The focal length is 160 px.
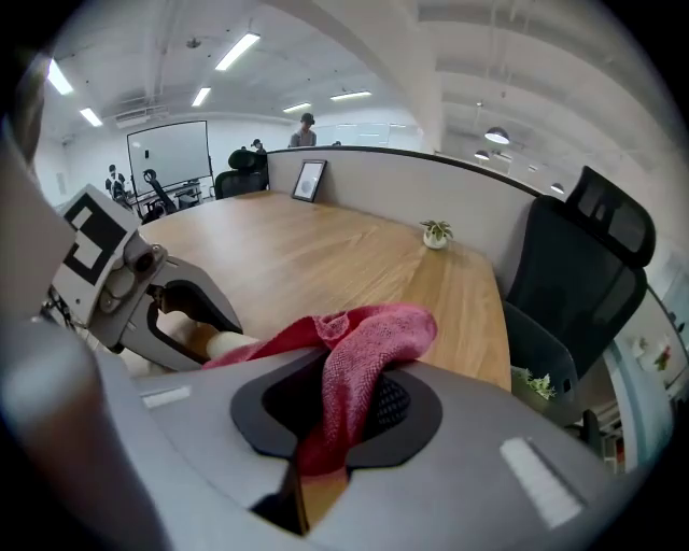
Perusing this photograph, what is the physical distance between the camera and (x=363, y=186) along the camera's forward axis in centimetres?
61.1

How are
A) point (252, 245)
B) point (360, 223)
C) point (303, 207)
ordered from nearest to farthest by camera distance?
1. point (252, 245)
2. point (360, 223)
3. point (303, 207)

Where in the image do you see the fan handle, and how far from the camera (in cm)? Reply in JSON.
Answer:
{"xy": [230, 343], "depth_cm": 14.0}

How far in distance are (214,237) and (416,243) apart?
1.889 ft

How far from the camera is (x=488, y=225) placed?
409 millimetres

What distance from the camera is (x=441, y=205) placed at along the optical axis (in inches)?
18.65

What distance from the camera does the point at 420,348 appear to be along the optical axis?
89 millimetres

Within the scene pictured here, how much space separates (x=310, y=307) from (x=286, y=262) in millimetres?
132

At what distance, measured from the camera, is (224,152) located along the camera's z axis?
11.827 ft

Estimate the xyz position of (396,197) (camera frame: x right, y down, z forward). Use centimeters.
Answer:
(19.6, -26.7, 55.5)

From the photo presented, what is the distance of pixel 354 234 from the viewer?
1.485 ft

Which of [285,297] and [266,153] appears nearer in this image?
[285,297]

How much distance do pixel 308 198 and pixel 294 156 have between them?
28.9cm

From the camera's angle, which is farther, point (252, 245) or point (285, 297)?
point (252, 245)

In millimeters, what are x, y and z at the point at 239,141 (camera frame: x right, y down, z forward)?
(-3246, -3999, 3741)

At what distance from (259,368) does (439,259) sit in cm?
42.4

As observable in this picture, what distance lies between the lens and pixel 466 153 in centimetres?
380.9

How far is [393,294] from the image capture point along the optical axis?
0.260 meters
